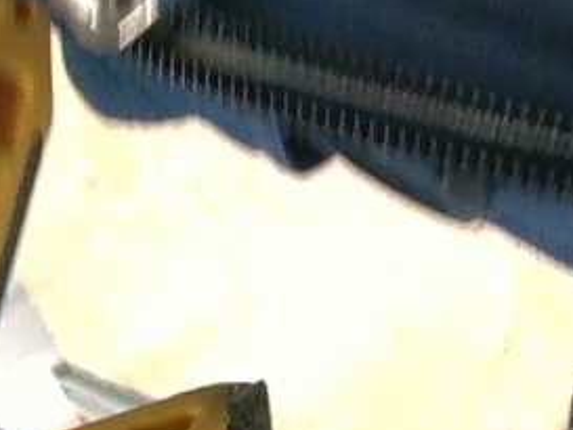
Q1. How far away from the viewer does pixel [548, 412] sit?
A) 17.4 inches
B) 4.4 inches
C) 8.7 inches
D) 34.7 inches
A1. C

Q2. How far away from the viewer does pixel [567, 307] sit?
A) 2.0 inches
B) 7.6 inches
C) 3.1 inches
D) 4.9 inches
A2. B

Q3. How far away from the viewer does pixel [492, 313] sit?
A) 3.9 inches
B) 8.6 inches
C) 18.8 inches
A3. B

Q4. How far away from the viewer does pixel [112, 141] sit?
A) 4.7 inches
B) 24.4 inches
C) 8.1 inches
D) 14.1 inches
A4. D

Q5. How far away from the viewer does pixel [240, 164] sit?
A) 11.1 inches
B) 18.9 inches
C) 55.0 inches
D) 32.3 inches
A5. A

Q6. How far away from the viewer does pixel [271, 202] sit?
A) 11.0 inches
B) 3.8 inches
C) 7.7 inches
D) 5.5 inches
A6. A

